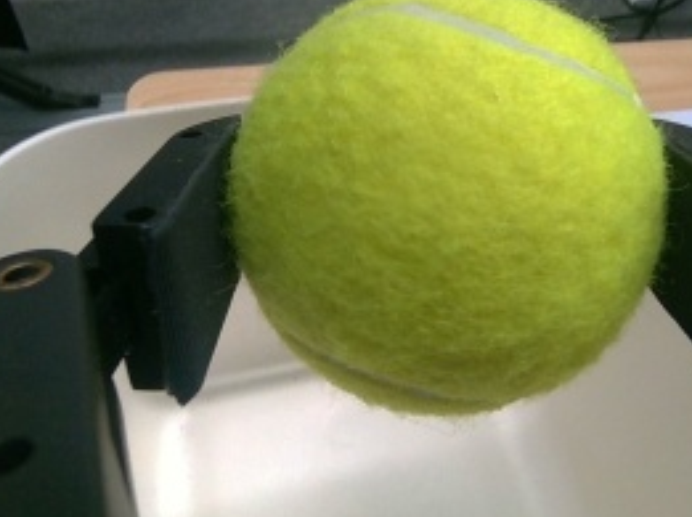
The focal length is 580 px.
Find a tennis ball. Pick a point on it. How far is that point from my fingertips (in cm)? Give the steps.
Where the fingertips would meet: pixel (425, 181), depth ≈ 10.8 cm
Tennis ball: pixel (449, 168), depth ≈ 7.6 cm
Forward = object depth − fingertip depth = 7.6 − 10.8 = -3.2 cm
Right of the fingertips ≈ 0.2 cm
Down from the fingertips ≈ 0.0 cm
Total distance = √(forward² + right² + down²) = √((-3.2)² + 0.2² + 0.0²) = 3.2 cm
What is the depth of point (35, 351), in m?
0.060
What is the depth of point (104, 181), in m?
0.156
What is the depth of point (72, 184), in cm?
15.0
